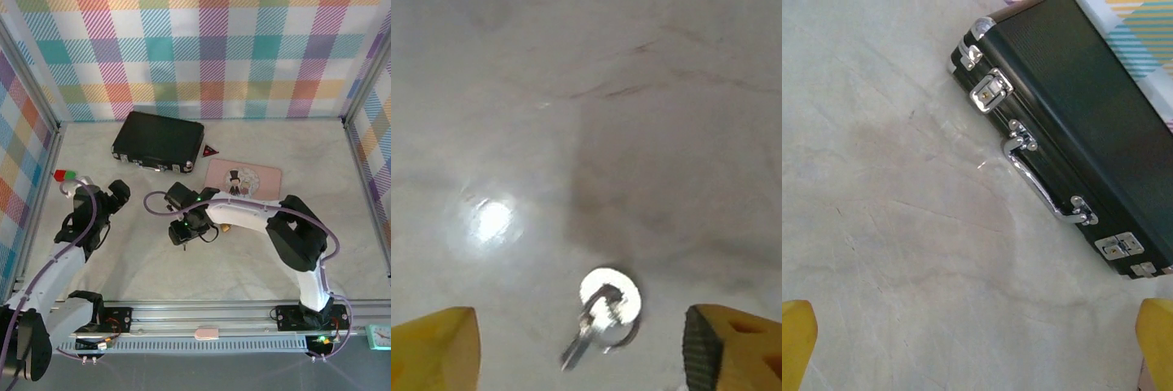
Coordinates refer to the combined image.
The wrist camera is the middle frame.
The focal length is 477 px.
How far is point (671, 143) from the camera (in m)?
0.110
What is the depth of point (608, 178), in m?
0.115
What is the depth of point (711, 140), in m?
0.107
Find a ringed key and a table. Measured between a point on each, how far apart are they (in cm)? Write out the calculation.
Ringed key: pixel (604, 311), depth ≈ 12.4 cm
Table: pixel (556, 42), depth ≈ 11.1 cm
Gap in the image plane ≈ 6.8 cm
Depth gap = 12.4 - 11.1 = 1.3 cm
Straight-line distance = √(gap in the image plane² + depth gap²) = √(6.8² + 1.3²) = 6.9 cm
